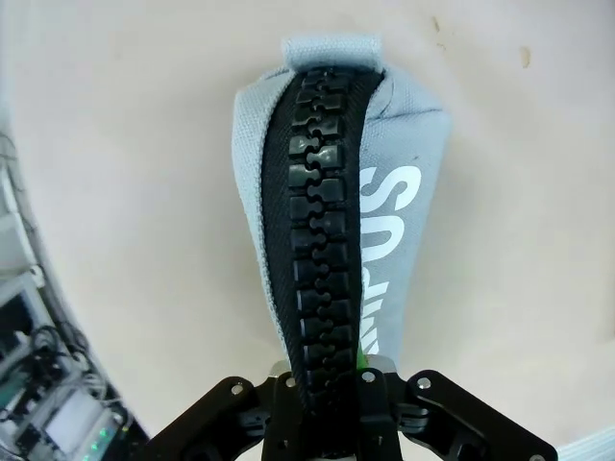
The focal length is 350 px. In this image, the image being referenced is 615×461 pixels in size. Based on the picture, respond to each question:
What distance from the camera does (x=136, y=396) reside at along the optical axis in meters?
0.297

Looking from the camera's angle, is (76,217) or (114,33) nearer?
(114,33)

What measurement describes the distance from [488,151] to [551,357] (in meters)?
0.193

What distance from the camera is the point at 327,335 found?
0.289ft

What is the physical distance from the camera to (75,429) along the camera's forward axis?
1.233 meters

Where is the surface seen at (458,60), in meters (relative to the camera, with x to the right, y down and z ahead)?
(0.086, -0.100, 0.168)

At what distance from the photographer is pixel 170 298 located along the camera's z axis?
9.69 inches

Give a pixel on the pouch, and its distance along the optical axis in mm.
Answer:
(332, 212), 80 mm

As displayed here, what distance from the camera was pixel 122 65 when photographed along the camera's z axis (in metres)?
0.185

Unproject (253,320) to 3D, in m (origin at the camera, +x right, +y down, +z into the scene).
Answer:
(-0.040, 0.061, 0.245)

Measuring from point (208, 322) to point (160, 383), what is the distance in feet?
0.331

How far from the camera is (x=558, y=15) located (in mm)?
146

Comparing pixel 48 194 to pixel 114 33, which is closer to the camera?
pixel 114 33

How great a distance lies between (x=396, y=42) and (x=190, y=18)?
0.399 ft

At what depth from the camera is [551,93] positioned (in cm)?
16.7

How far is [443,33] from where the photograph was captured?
6.44 inches

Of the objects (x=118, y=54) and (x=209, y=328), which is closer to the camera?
(x=118, y=54)

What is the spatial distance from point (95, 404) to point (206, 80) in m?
1.867
